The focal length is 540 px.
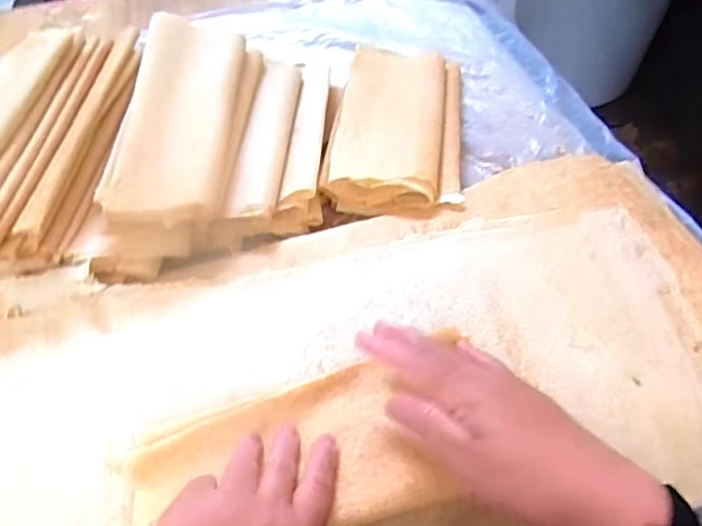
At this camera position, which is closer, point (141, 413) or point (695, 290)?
point (141, 413)

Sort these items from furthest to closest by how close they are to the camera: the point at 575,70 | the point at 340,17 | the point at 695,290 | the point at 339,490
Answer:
the point at 575,70
the point at 340,17
the point at 695,290
the point at 339,490

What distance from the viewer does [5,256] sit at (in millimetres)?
456

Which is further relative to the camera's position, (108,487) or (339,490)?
(108,487)

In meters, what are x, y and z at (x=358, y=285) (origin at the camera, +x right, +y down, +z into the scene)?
(0.007, 0.020, 0.479)

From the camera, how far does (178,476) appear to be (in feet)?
1.22

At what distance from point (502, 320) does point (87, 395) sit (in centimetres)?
33.7

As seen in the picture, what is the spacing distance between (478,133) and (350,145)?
0.17m

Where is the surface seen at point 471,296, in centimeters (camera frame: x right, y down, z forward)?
(10.2, 2.9, 45.5)

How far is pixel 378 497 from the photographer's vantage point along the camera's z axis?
13.15 inches

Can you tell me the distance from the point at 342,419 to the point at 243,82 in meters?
0.40

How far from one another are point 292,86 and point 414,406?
46.3 cm

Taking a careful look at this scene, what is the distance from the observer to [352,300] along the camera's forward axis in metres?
0.47

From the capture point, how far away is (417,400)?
1.080 feet

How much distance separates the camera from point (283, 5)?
853mm

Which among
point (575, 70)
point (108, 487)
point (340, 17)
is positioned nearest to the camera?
point (108, 487)

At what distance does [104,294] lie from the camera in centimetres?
46.4

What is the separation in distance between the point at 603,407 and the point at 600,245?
161 mm

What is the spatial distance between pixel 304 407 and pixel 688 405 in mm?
286

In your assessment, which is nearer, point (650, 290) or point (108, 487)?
point (108, 487)

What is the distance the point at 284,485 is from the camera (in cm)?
31.9

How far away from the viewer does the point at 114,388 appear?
0.42 metres

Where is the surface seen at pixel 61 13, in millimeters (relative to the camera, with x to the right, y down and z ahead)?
(-485, -418, 895)
